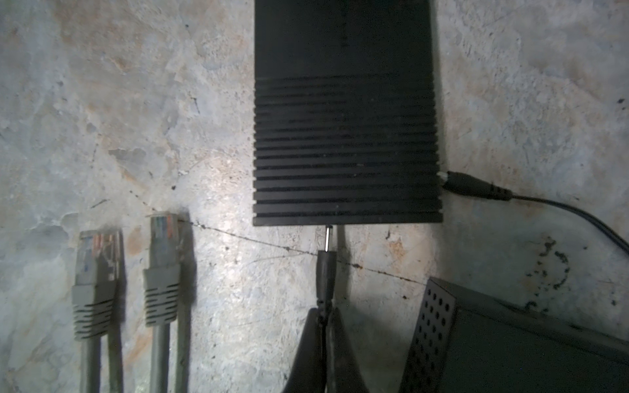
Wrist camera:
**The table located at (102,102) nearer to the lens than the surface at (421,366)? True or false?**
false

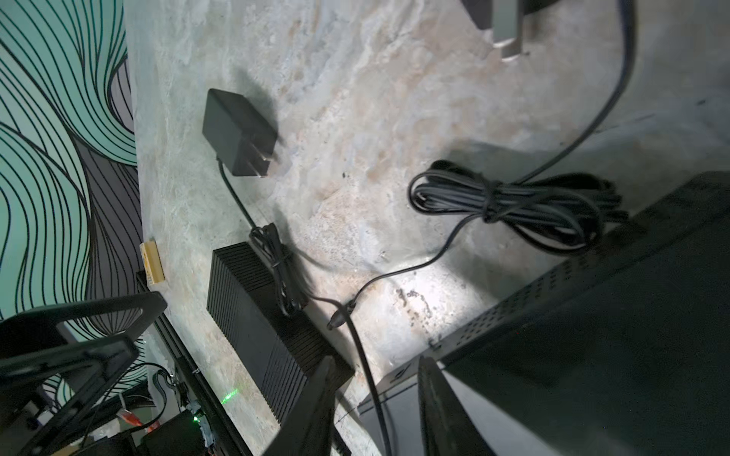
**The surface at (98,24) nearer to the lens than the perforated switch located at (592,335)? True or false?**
false

